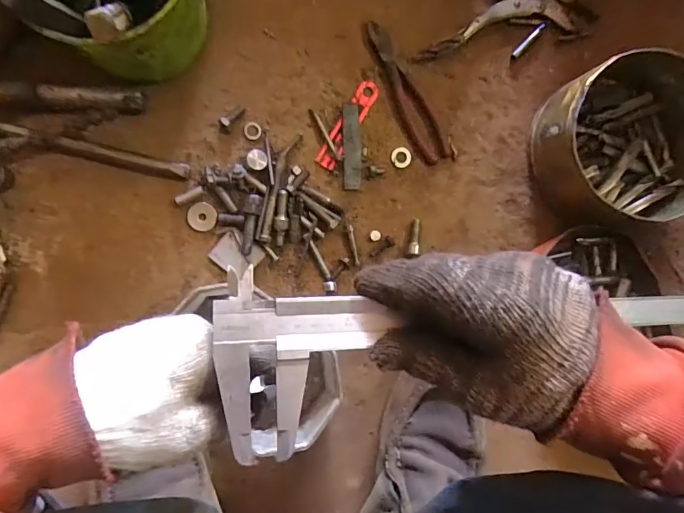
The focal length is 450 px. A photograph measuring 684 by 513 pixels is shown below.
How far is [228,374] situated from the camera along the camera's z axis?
252 millimetres

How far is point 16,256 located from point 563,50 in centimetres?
65.6

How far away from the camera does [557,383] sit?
229 millimetres

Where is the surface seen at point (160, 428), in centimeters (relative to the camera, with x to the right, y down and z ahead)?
(-9.6, 9.1, 24.1)

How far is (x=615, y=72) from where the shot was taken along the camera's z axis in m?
0.546

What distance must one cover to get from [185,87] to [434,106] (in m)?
0.282

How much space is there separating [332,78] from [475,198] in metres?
0.217

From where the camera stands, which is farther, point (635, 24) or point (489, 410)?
point (635, 24)

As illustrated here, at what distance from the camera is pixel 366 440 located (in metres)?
0.510

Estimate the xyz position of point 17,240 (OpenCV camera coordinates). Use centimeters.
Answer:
(-33.1, -1.6, 46.2)

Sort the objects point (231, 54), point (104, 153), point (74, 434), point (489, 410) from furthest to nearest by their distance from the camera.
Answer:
point (231, 54)
point (104, 153)
point (489, 410)
point (74, 434)

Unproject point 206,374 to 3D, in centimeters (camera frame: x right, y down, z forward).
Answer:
(-7.7, 6.7, 25.6)

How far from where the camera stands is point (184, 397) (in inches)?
9.79

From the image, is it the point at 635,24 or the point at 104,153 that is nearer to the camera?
the point at 104,153

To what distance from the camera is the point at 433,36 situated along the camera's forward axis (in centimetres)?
52.0

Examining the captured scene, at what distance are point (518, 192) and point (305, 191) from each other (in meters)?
0.261

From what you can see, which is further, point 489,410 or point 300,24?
point 300,24

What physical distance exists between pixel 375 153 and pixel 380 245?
0.106m

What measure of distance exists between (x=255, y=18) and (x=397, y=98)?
184 millimetres

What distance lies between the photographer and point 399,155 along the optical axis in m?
0.523

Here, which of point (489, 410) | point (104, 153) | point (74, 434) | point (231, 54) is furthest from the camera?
point (231, 54)

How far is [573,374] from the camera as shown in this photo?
228 millimetres

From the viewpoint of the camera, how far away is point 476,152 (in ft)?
1.760
